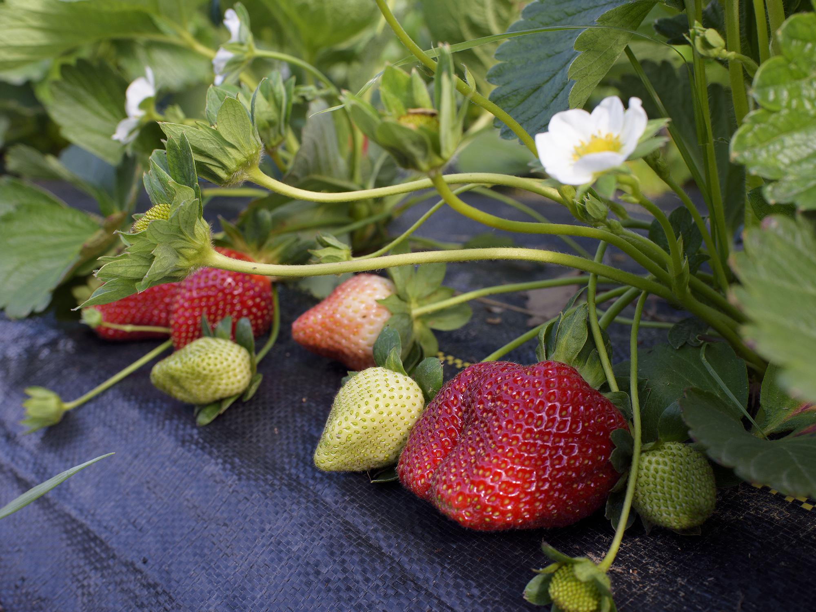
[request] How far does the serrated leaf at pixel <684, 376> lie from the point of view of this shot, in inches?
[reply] 9.4 in
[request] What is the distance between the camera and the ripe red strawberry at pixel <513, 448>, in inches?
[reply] 8.2 in
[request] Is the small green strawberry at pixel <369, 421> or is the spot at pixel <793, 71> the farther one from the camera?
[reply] the small green strawberry at pixel <369, 421>
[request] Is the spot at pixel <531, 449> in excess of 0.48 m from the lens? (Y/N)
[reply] N
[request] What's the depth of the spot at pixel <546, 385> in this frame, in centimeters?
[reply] 21.2 cm
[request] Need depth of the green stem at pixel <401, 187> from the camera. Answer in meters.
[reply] 0.218 m
